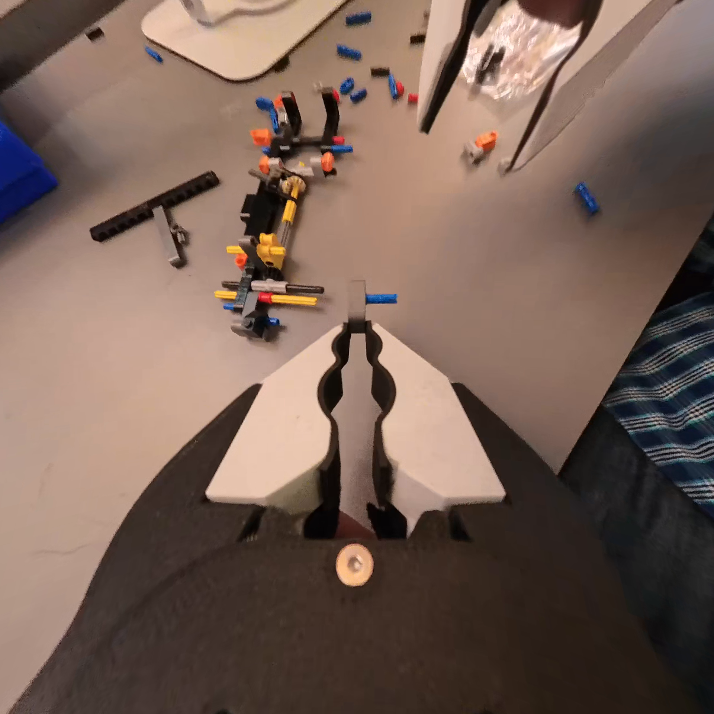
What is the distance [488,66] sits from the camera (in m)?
0.238

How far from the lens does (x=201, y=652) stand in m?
0.041

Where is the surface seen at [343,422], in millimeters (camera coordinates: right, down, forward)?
(-8, 38, 175)

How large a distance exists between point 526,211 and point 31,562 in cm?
36.8

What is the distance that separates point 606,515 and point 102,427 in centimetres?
29.3

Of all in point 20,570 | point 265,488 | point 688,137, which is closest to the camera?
point 265,488

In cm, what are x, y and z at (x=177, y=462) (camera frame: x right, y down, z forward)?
(-4.2, 2.5, 7.0)

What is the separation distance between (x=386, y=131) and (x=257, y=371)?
0.213 metres

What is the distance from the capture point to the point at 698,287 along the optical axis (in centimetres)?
20.6

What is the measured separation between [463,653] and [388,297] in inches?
5.16

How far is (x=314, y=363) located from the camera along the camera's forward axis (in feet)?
0.341

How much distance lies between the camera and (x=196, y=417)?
0.601 feet

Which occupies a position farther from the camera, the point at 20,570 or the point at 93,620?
the point at 20,570

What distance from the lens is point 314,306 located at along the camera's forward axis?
0.198 m

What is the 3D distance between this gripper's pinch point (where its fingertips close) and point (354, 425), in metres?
0.059

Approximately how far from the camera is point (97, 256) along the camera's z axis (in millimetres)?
226

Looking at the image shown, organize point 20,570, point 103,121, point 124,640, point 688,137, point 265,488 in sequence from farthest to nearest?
point 103,121
point 688,137
point 20,570
point 265,488
point 124,640

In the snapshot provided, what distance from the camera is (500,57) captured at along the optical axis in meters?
0.243

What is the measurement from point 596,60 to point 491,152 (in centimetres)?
14.5

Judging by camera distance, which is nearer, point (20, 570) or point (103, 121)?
point (20, 570)

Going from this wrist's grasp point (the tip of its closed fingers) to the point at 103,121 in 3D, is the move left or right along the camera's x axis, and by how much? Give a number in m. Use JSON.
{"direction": "left", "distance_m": 0.228}

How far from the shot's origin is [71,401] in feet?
0.633

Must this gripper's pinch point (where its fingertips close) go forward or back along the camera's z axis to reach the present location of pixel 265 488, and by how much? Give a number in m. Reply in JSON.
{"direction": "back", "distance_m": 0.087}

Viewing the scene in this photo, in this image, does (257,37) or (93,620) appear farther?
(257,37)

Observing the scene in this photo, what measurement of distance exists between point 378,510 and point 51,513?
18.9cm

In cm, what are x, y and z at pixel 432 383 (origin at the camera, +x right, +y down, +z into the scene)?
(2.4, 0.8, 9.5)

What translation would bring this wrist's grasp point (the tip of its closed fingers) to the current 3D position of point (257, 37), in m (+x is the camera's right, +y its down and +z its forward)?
(-0.093, -0.285, 0.129)
